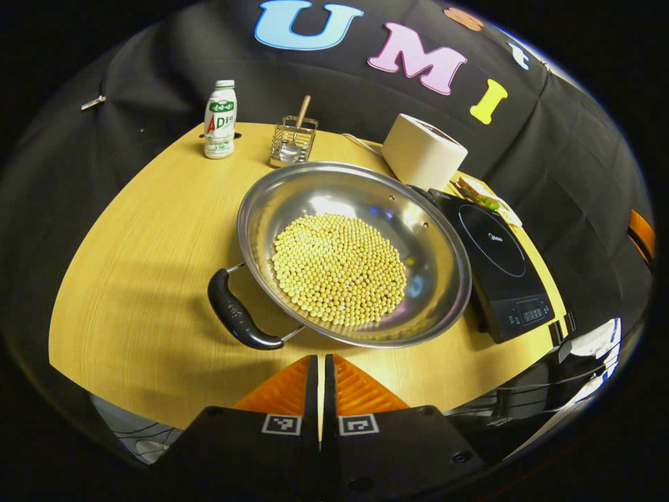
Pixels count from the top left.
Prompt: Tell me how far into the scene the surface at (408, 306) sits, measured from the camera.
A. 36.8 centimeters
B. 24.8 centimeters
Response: B

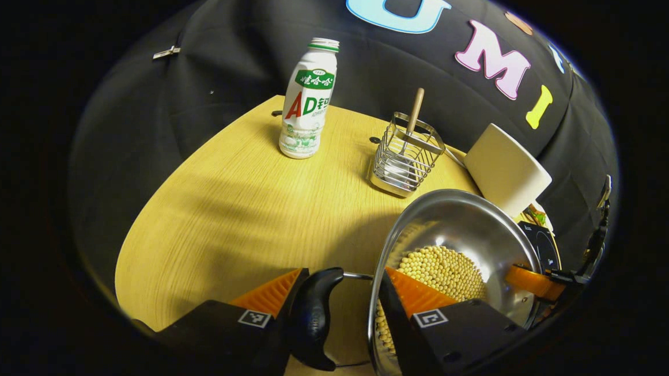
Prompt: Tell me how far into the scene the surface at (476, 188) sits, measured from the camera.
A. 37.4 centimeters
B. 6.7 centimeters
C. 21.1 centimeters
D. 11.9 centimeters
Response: A

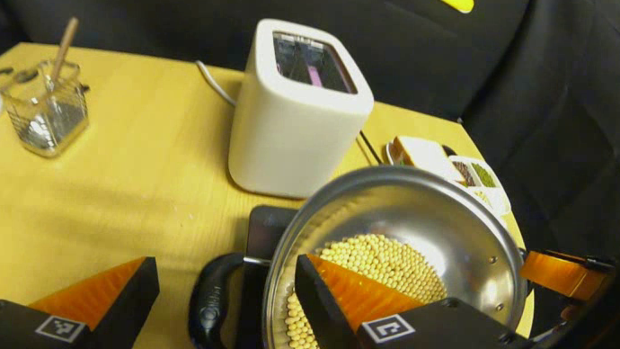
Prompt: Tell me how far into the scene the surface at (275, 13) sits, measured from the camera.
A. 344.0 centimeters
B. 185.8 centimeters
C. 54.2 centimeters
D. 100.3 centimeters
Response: C

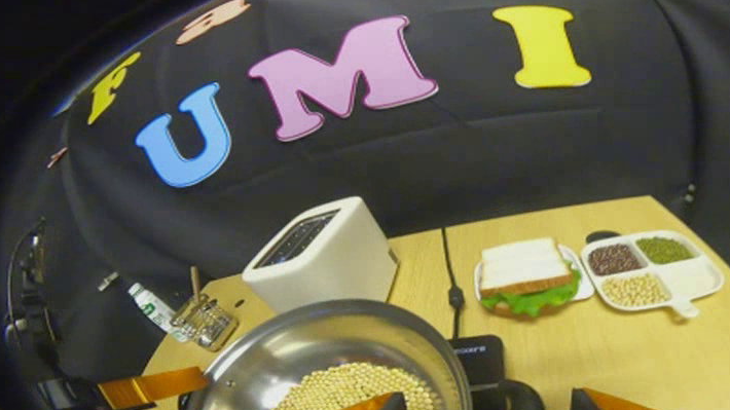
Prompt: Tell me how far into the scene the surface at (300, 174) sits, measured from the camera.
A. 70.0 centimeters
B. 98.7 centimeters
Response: A

